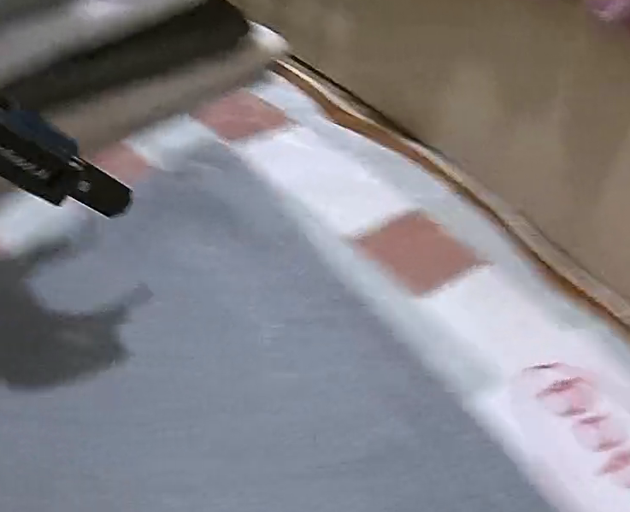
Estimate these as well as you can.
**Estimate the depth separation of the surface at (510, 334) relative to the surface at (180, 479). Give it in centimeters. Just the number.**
7.4

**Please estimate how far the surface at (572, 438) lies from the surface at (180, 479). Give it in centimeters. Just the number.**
20.5

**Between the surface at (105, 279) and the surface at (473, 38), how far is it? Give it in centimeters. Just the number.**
28.1

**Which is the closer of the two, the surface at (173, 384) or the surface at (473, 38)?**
surface at (173, 384)

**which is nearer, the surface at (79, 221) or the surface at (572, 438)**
surface at (572, 438)

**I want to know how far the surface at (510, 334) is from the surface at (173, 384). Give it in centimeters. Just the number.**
19.4

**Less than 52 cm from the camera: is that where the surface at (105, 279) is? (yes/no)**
Yes

